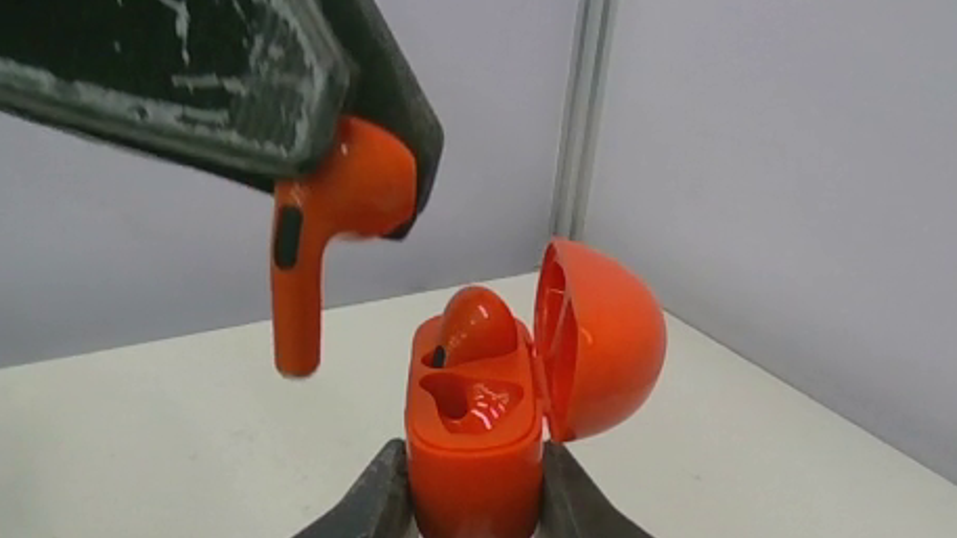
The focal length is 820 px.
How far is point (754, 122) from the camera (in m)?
0.727
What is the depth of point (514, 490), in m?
0.116
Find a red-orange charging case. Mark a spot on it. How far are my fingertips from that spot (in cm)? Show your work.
Where the fingertips would meet: at (479, 460), depth ~ 14.9 cm
Red-orange charging case: at (579, 377), depth ~ 11.0 cm
Forward = object depth - fingertip depth = 11.0 - 14.9 = -3.9 cm
Right of the fingertips ~ 1.4 cm
Down from the fingertips ~ -1.6 cm
Total distance = sqrt(forward**2 + right**2 + down**2) = sqrt((-3.9)**2 + 1.4**2 + (-1.6)**2) = 4.4 cm
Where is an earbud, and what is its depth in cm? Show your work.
Location: (361, 195)
Edge pixels: (273, 313), (386, 133)
Size in pixels = sqrt((386 - 273)**2 + (313 - 133)**2) = 213 px
Physical size ~ 2.5 cm
Depth = focal length * physical size / size in pixels = 820 * 2.5 / 213 = 9.6 cm
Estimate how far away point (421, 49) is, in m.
0.787
